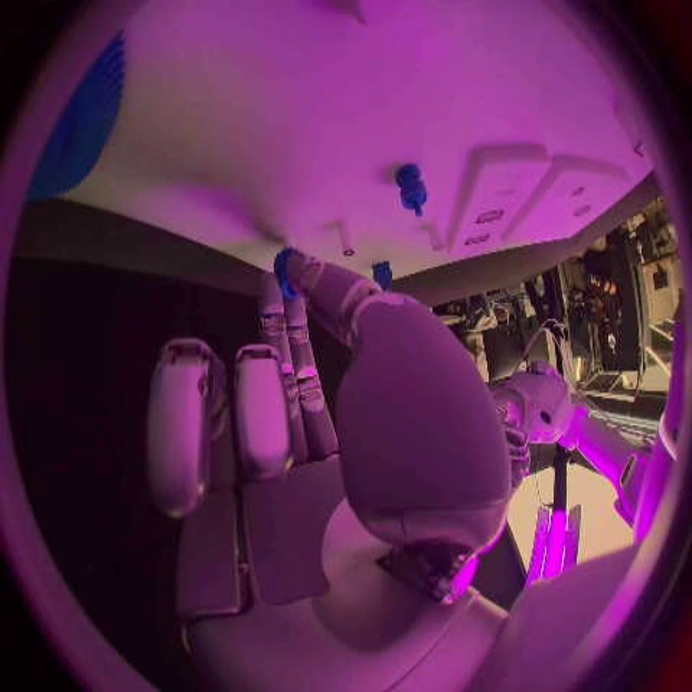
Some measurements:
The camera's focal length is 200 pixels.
Question: What's the depth of the point at (420, 232) in this frame (cm)?
Answer: 14.7

Question: Distance of the point at (444, 234) relative to the point at (482, 310) (cm)?
Answer: 126.9

Question: From where this photo was taken, how far away is the point at (235, 237) (cm)?
Answer: 10.6

Question: Is the point at (492, 202) less than 5 cm away from where the picture was taken?
Answer: No

